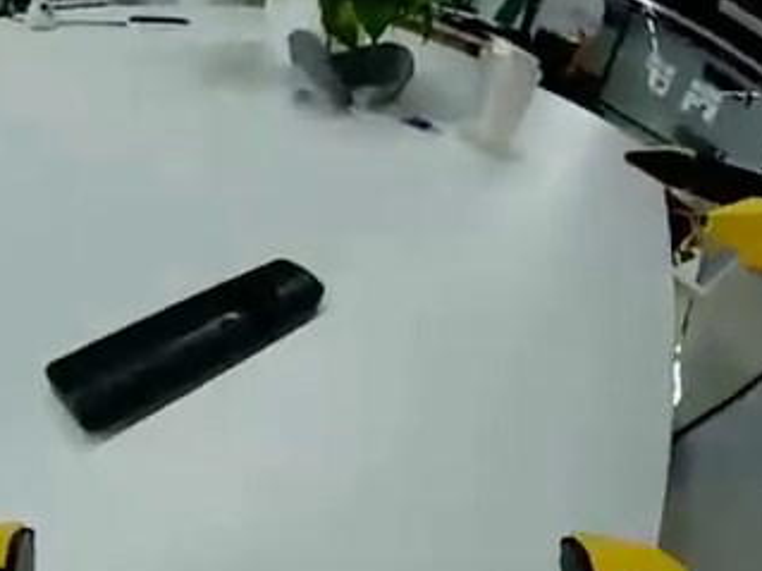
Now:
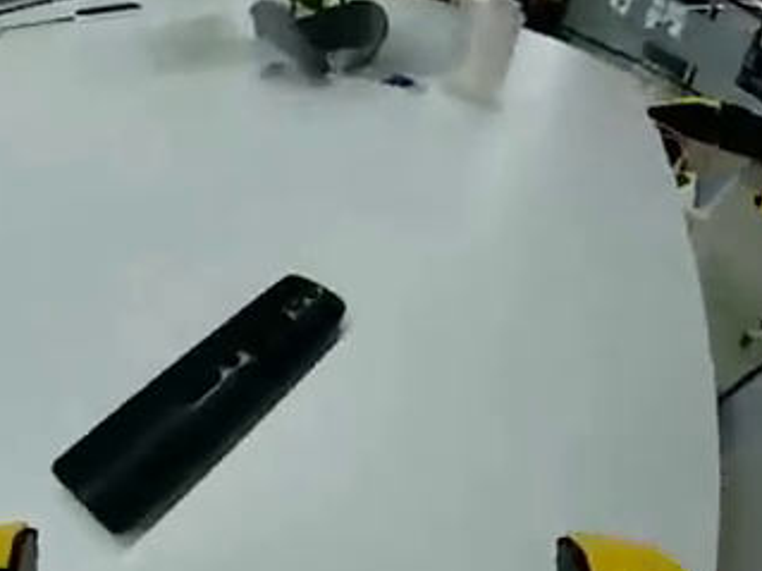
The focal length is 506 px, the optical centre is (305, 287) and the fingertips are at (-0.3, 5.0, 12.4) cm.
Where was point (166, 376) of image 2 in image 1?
[162, 315]
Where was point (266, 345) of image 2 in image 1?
[250, 308]
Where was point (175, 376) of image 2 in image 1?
[169, 318]
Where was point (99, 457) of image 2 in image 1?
[90, 367]
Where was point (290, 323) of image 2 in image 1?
[276, 297]
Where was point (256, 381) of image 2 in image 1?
[236, 334]
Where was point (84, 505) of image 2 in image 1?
[69, 402]
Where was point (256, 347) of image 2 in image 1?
[241, 310]
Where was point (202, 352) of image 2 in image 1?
[193, 304]
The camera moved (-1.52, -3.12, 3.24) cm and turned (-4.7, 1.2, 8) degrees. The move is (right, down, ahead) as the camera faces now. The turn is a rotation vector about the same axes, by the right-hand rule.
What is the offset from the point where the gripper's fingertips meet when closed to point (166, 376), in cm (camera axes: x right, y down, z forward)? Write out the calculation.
Same point in image 1: (162, 315)
Lens distortion: small
Without the rotation = (162, 315) rotated by (4.7, -1.2, -8) degrees = (153, 294)
Disparity in y = 294 - 376 = -82 px
Pixels from centre = 294 - 287 = 7 px
Depth = (focal length × move down - pixels from centre × move ahead) / disparity = (506 × (-3.12) - 7 × 3.24) / (-82) = (-1578.72 - 22.68) / (-82) = -1601.4 / (-82) = 19.5 cm
Right of the camera ≈ -5.6 cm
Down from the camera ≈ 3.6 cm
From the fingertips = (right, down, depth) - fingertips = (-5.6, 3.6, 19.5) - (-0.3, 5.0, 12.4) = (-5.3, -1.4, 7.1) cm
Is that point where the fingertips would close? no
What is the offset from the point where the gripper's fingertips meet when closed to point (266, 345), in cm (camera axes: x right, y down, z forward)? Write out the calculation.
Same point in image 1: (250, 308)
Lens distortion: small
Without the rotation = (250, 308) rotated by (4.7, -1.2, -8) degrees = (240, 275)
Disparity in y = 275 - 345 = -70 px
Pixels from centre = 275 - 287 = -12 px
Depth = (focal length × move down - pixels from centre × move ahead) / disparity = (506 × (-3.12) - (-12) × 3.24) / (-70) = (-1578.72 - (-38.88)) / (-70) = -1539.84 / (-70) = 22.0 cm
Right of the camera = (x - centre x) × depth / focal length = (266 - 305) × 22.0 / 506 = -1.7 cm
Down from the camera = (y - centre y) × depth / focal length = (345 - 287) × 22.0 / 506 = 2.5 cm
From the fingertips = (right, down, depth) - fingertips = (-1.7, 2.5, 22.0) - (-0.3, 5.0, 12.4) = (-1.4, -2.5, 9.6) cm
Is that point where the fingertips would close? no
